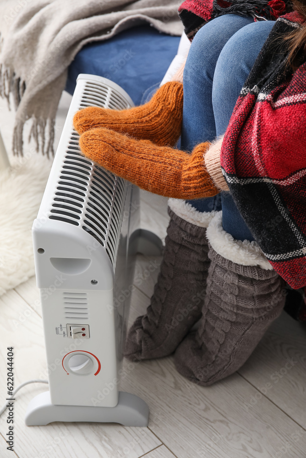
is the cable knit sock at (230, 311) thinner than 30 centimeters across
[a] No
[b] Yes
[b]
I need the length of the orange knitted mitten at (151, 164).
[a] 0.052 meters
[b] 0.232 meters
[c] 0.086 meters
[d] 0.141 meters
[b]
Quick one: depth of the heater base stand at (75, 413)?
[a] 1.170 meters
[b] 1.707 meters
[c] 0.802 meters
[a]
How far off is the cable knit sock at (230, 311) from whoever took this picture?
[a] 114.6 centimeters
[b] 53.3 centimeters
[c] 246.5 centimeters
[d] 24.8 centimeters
[a]
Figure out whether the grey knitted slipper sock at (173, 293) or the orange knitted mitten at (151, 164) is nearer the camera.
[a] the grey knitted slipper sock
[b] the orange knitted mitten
[b]
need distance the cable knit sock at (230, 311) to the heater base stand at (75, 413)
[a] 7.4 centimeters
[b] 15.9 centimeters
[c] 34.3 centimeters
[c]
